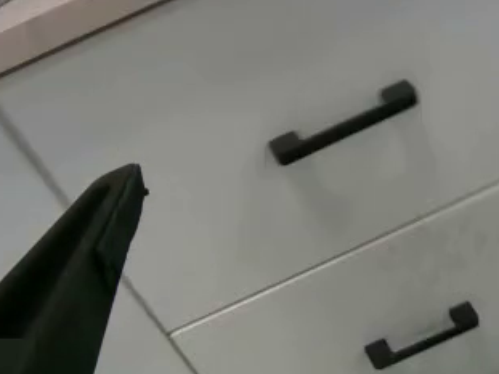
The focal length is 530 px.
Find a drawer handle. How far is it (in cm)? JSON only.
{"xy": [345, 127], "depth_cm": 31.8}
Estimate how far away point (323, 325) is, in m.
0.403
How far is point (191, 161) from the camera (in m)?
0.315
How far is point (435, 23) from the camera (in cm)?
30.7
